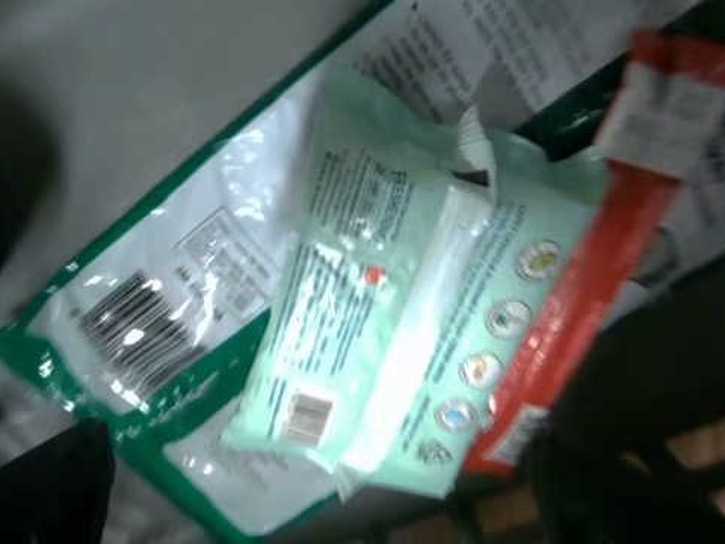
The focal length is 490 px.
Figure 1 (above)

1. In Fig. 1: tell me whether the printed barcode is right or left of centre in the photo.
left
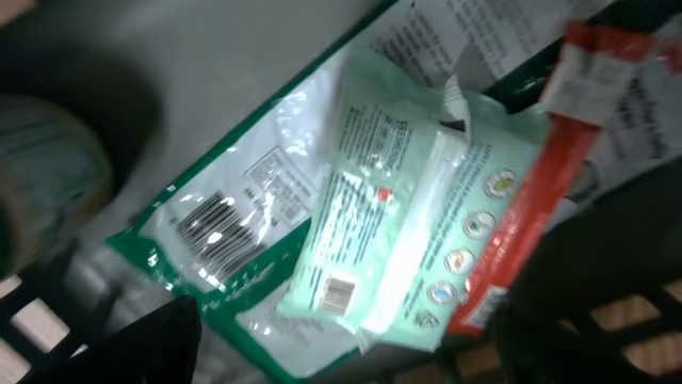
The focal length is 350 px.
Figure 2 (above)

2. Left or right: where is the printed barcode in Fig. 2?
left
